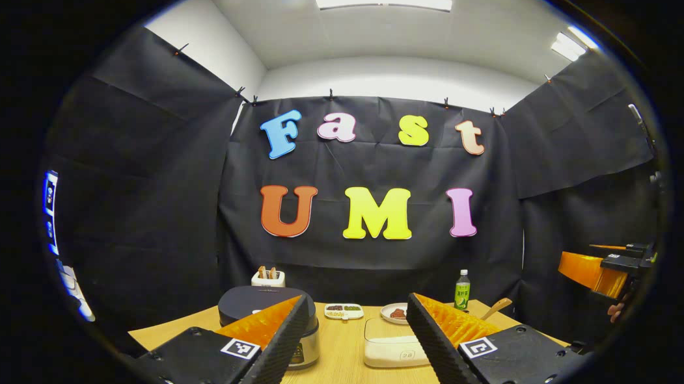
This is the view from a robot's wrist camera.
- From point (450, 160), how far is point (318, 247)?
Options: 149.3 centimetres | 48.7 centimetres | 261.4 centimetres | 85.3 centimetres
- 85.3 centimetres
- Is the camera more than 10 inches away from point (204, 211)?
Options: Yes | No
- Yes
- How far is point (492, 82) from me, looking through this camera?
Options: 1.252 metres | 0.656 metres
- 1.252 metres
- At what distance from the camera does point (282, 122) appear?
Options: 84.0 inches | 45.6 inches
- 45.6 inches
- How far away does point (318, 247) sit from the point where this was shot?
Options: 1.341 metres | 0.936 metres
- 0.936 metres
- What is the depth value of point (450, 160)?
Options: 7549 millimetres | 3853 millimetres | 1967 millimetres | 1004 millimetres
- 1004 millimetres
